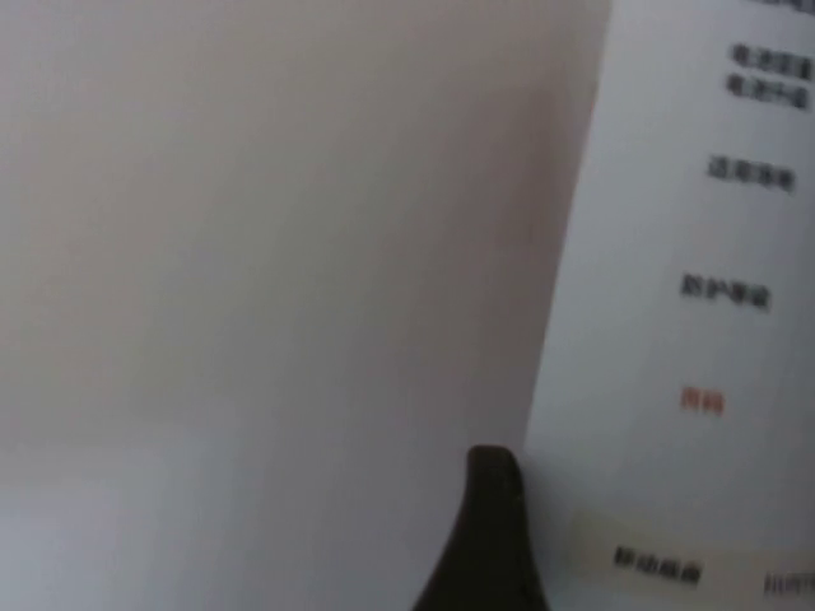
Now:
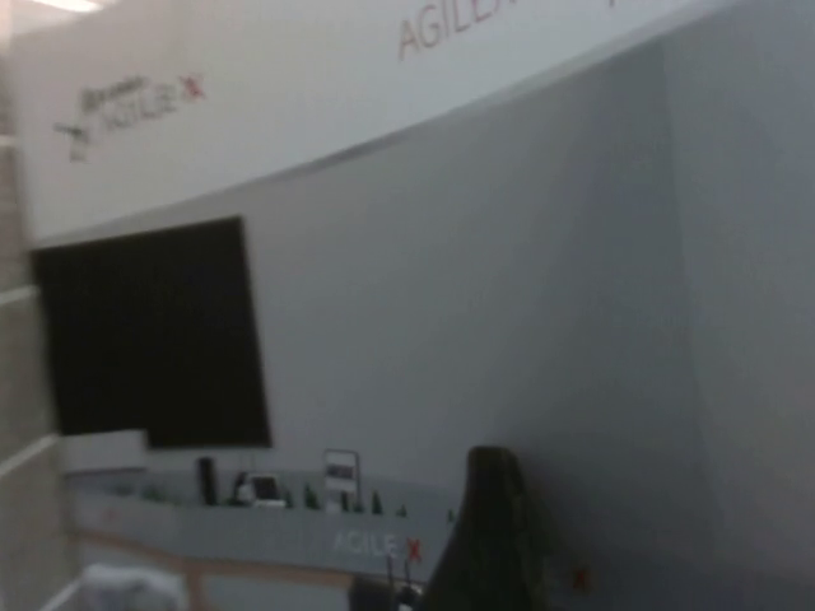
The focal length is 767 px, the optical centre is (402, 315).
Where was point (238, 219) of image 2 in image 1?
out of view
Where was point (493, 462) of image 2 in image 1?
on the gripper
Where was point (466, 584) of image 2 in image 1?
on the gripper
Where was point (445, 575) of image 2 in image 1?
on the gripper
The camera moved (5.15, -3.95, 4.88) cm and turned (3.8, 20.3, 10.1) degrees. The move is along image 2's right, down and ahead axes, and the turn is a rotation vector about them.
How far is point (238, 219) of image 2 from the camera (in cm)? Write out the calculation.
Same point in image 1: out of view, so can't triangulate
Depth ≈ 12.7 cm
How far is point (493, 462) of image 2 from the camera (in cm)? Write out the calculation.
Same point in image 1: it moves with the camera, so can't triangulate
Depth ≈ 10.5 cm
